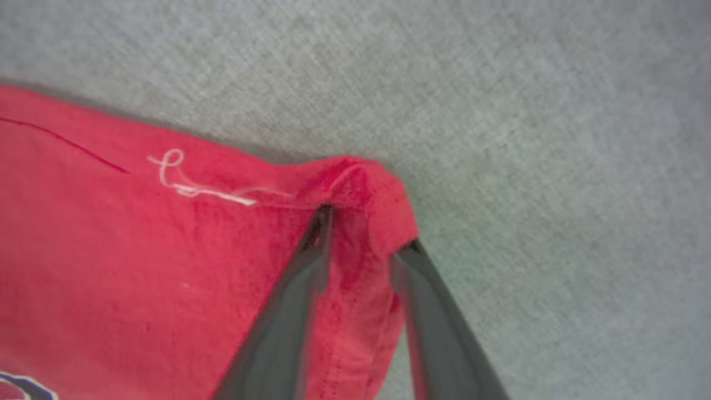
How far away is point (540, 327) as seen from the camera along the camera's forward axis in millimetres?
112

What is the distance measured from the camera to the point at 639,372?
128mm

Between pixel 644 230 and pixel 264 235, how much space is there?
0.138 meters

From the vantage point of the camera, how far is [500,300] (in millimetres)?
106

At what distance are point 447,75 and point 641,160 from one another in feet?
0.239

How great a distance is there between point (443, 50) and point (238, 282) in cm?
10.2

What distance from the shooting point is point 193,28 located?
0.232 ft

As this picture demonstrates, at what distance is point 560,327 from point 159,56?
0.174 m

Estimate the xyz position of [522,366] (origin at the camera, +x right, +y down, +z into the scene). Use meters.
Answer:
(0.078, 0.079, 0.122)

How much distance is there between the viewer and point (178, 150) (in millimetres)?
80

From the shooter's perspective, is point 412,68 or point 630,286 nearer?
point 412,68

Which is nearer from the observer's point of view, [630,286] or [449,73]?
[449,73]

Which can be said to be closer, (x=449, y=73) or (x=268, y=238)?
(x=449, y=73)

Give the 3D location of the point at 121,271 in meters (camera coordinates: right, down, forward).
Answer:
(-0.087, 0.029, 0.100)

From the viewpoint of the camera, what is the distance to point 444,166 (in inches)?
3.34

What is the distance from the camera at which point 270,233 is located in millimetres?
96

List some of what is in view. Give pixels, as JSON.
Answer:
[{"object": "loose white thread", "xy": [188, 185]}]

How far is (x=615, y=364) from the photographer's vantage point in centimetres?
12.4
